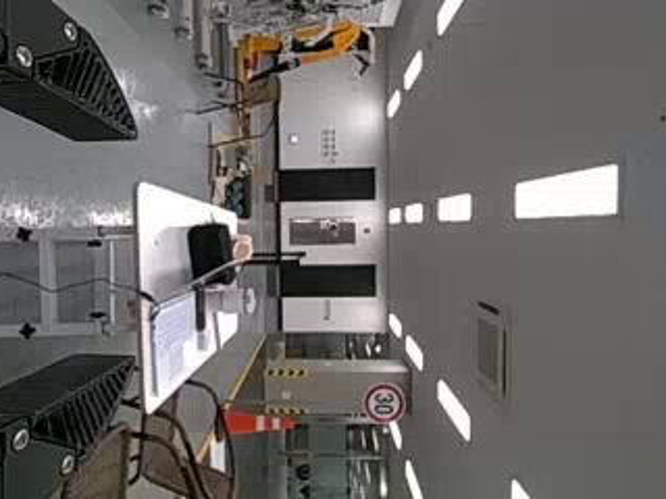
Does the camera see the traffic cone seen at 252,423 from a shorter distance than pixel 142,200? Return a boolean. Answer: False
